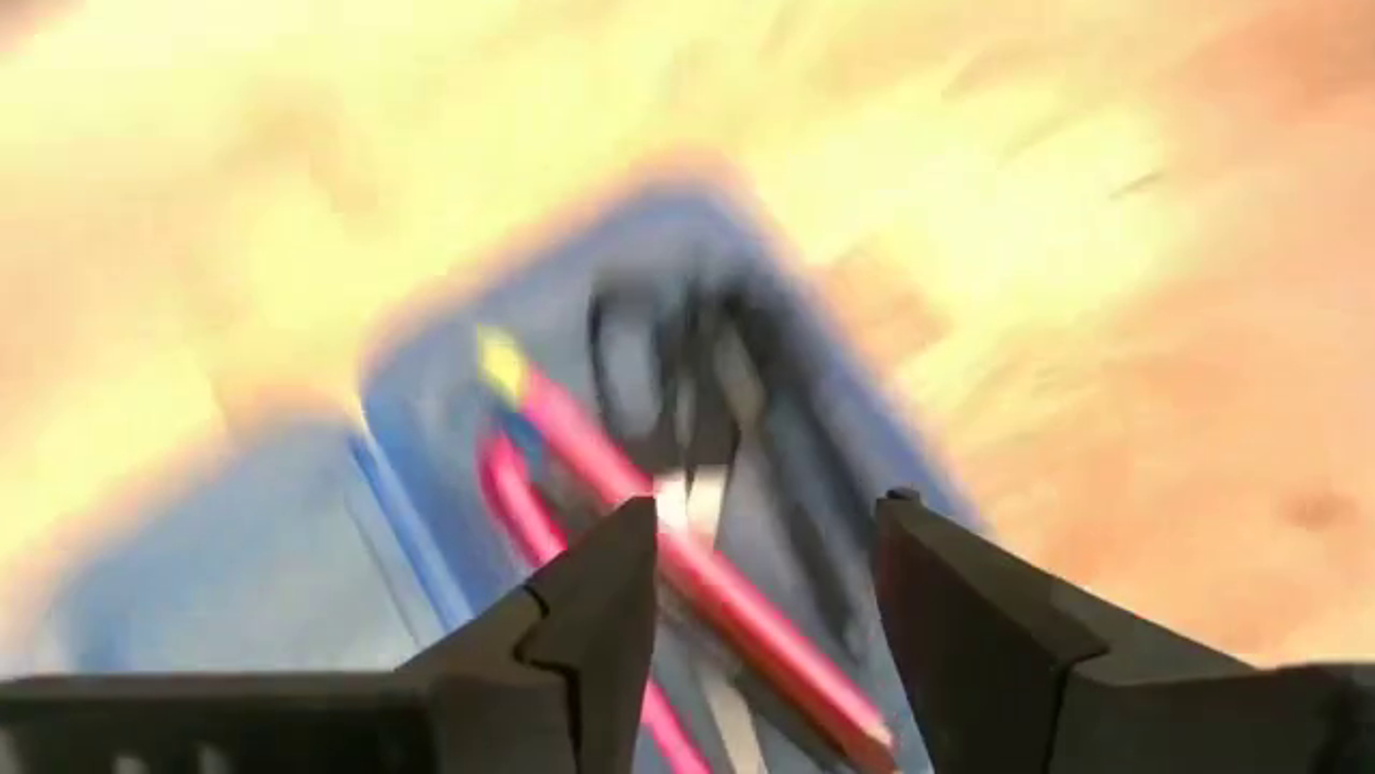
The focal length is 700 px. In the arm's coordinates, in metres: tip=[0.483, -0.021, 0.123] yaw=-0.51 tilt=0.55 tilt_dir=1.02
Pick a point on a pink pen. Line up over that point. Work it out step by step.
Pink pen: at (688, 581)
Going straight down, the gripper lands at: (718, 527)
Gap right in the image: about -0.009 m
Gap up in the image: about -0.017 m
Image right, in the arm's axes = (cos(yaw), sin(yaw)) = (cos(-0.51), sin(-0.51)) = (0.873, -0.488)
Image up, in the arm's axes = (-sin(yaw), cos(yaw)) = (0.488, 0.873)
Move = gap right * image right + gap up * image up = -0.009 * (0.873, -0.488) + (-0.017) * (0.488, 0.873) = (-0.016, -0.010) m
New position = tip + move = (0.483, -0.021) + (-0.016, -0.010) = (0.467, -0.031) m
Distance to move = sqrt((-0.016)^2 + (-0.010)^2) = 0.019 m
Lined up already (within 0.02 m)? 0.019 < 0.02, so yes
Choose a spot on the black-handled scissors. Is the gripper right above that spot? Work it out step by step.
Black-handled scissors: at (688, 398)
Going straight down, the gripper lands at: (718, 527)
Gap right in the image: about -0.010 m
Gap up in the image: about 0.042 m
Image right, in the arm's axes = (cos(yaw), sin(yaw)) = (cos(-0.51), sin(-0.51)) = (0.873, -0.488)
Image up, in the arm's axes = (-sin(yaw), cos(yaw)) = (0.488, 0.873)
Move = gap right * image right + gap up * image up = -0.010 * (0.873, -0.488) + 0.042 * (0.488, 0.873) = (0.012, 0.042) m
New position = tip + move = (0.483, -0.021) + (0.012, 0.042) = (0.495, 0.021) m
Distance to move = sqrt(0.012^2 + 0.042^2) = 0.044 m
Lined up (within 0.02 m)? 0.044 >= 0.02, so no
